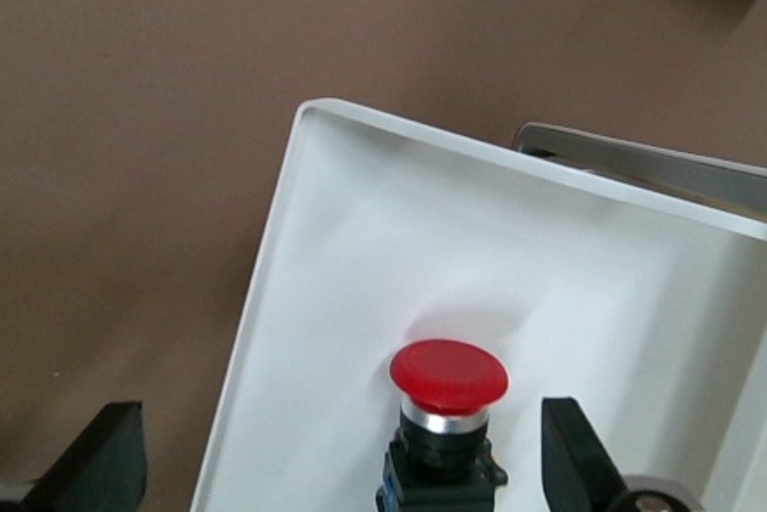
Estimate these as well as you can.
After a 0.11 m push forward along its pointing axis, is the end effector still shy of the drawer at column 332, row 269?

no

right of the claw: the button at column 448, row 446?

yes

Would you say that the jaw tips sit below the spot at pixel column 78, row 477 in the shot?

no

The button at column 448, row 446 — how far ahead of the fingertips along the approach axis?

4.6 cm

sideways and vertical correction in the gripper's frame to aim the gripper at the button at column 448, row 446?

right: 3.1 cm, down: 3.5 cm

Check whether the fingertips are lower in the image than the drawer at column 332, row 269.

yes

